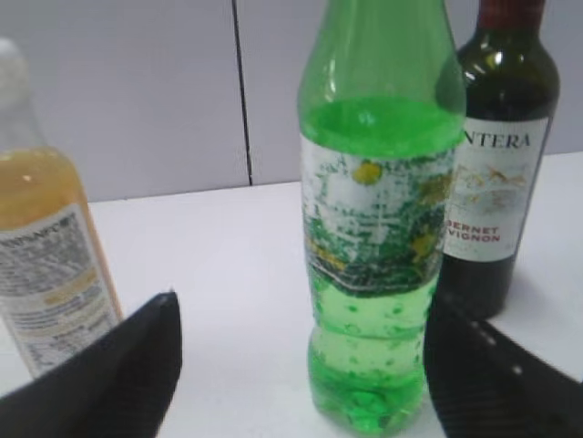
Prompt: Please say if the label located at (498, 154) is on the left or right of the tool.
Response: Right.

Prompt: How far from the camera would you say the label located at (498, 154) is? No need to be exact. Write numbers in words.
Response: Twenty-two centimetres.

